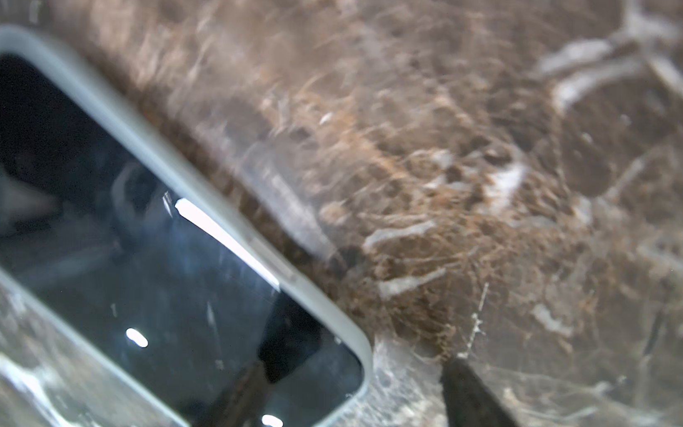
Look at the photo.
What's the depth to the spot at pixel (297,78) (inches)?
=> 3.3 in
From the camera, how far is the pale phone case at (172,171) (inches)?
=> 3.4 in
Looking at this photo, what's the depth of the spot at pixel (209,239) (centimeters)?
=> 8.8 cm
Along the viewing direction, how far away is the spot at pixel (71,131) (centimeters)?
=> 8.6 cm
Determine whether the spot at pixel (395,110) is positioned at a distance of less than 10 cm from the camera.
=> Yep
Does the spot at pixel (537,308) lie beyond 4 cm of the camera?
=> Yep
